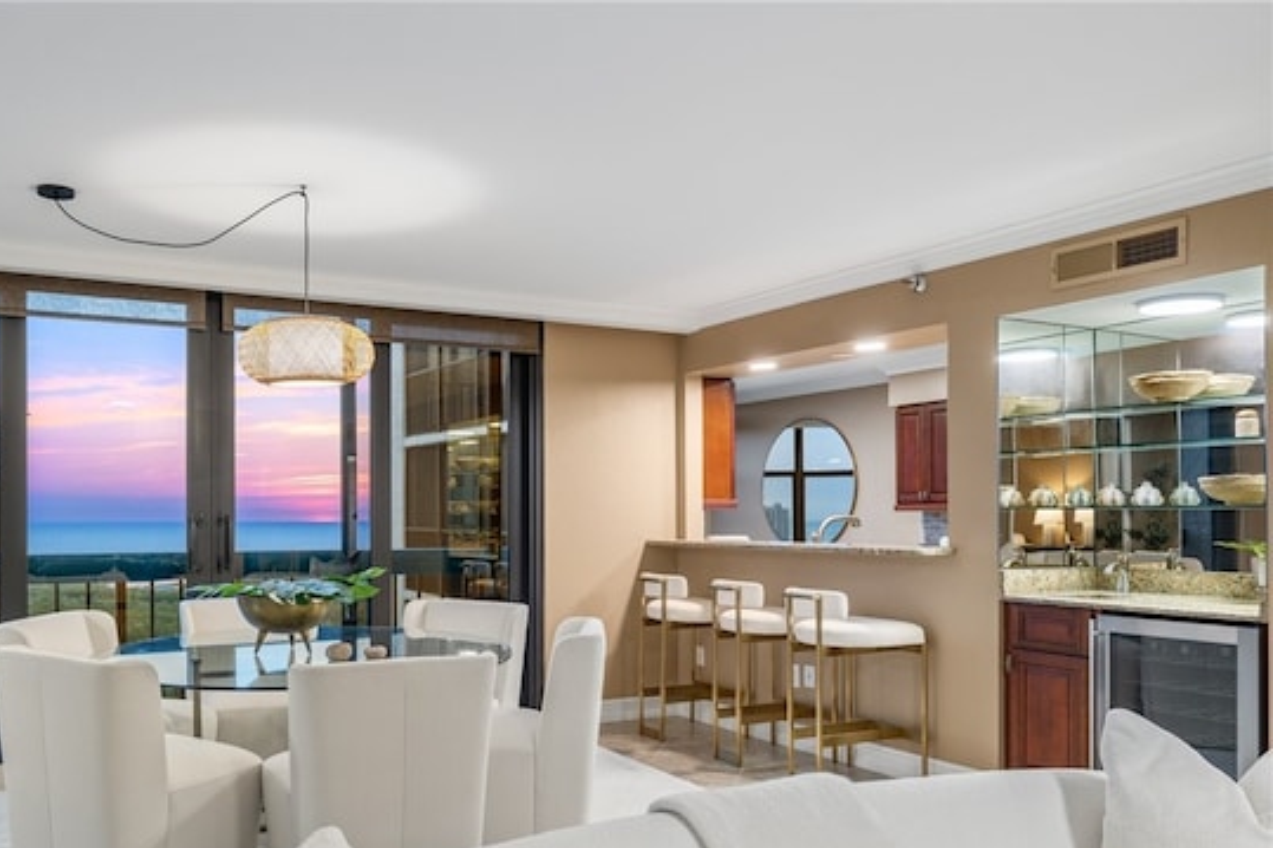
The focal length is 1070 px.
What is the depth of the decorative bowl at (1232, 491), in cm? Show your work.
Endpoints: (1200, 489), (1266, 489)
True size ≈ 25.6 cm
Size in pixels = 1266 − 1200 = 66 px
Distance = focal length × true size ÷ size in pixels = 1070 × 25.6 ÷ 66 = 415.0 cm
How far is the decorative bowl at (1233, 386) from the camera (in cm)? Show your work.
Endpoints: (1207, 385), (1255, 383)
True size ≈ 19.1 cm
Size in pixels = √((1255 − 1207)² + (385 − 383)²) = 48 px
Distance = focal length × true size ÷ size in pixels = 1070 × 19.1 ÷ 48 = 425.8 cm
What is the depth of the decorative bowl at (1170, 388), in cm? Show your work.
Endpoints: (1129, 383), (1210, 383)
True size ≈ 33.5 cm
Size in pixels = 1210 − 1129 = 81 px
Distance = focal length × true size ÷ size in pixels = 1070 × 33.5 ÷ 81 = 442.5 cm
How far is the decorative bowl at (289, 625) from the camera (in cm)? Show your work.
Endpoints: (235, 599), (329, 606)
True size ≈ 32.8 cm
Size in pixels = √((329 − 235)² + (606 − 599)²) = 94 px
Distance = focal length × true size ÷ size in pixels = 1070 × 32.8 ÷ 94 = 373.4 cm
